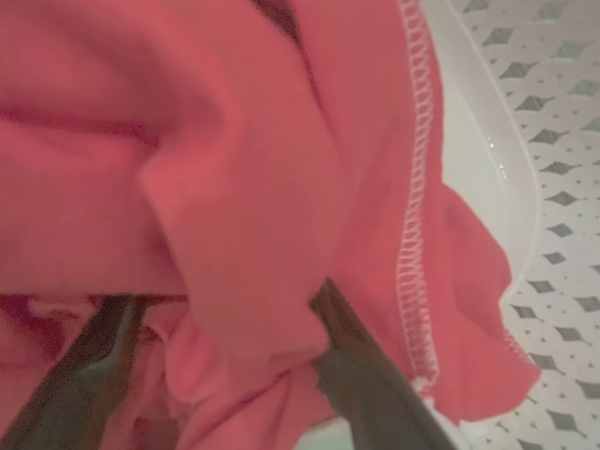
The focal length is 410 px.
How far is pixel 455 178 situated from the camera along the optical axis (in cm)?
15.6

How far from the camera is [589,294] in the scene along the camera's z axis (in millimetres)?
134

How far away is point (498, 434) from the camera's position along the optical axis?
14.1 centimetres

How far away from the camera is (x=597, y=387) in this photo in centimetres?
13.0
